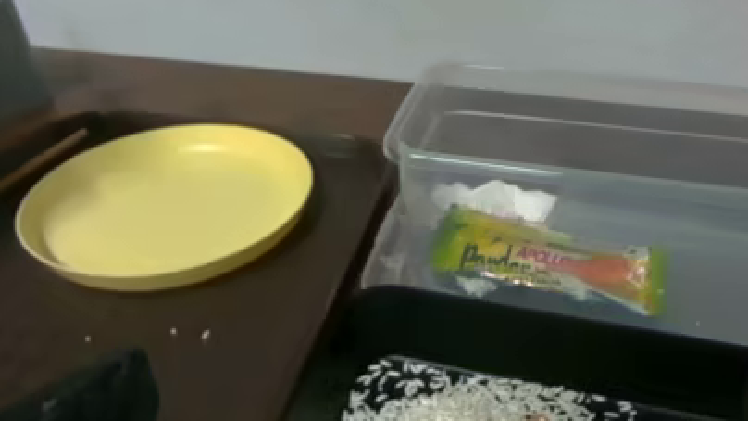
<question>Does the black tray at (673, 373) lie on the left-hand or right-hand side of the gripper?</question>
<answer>Right</answer>
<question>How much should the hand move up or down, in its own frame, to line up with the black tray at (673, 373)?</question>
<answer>Down by 127 mm</answer>
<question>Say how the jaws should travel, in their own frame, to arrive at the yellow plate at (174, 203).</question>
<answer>Left by 187 mm; down by 121 mm; forward by 301 mm</answer>
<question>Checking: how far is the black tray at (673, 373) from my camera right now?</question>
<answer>277 mm</answer>
